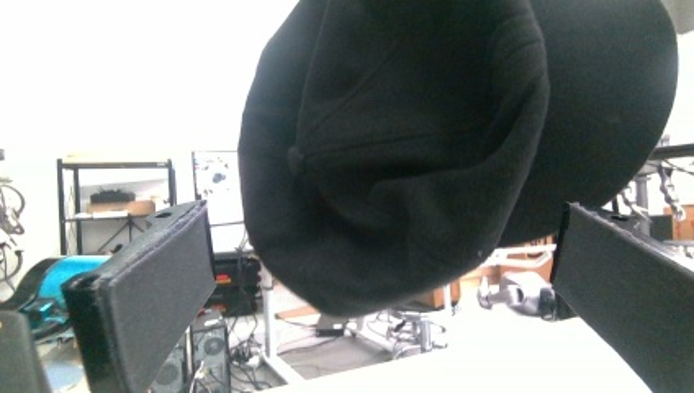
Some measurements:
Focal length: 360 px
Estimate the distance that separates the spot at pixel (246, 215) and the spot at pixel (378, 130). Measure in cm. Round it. 12 centimetres
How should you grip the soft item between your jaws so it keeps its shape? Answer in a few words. Gently, without crushing it
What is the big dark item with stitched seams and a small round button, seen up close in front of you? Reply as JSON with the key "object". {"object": "baseball cap"}
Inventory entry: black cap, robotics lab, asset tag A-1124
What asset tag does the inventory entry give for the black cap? The asset tag given is A-1124.
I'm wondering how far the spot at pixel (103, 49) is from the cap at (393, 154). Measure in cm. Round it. 342 centimetres
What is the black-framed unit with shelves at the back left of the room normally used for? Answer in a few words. Storing and holding things
